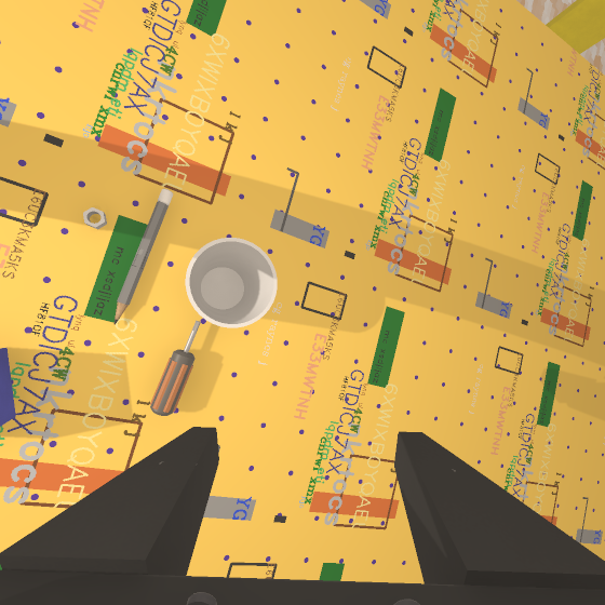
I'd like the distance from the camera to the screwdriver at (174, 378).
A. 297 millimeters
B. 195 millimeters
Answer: A. 297 millimeters
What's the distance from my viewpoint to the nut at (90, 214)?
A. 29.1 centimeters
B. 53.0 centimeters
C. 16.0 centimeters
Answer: A. 29.1 centimeters
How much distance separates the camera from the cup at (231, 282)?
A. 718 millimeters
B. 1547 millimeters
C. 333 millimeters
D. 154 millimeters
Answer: C. 333 millimeters
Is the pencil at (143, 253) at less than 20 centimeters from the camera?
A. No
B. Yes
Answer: A. No
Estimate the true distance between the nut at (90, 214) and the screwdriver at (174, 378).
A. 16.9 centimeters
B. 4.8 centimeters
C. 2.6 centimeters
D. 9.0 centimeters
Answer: A. 16.9 centimeters
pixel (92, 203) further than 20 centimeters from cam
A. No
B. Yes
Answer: B. Yes
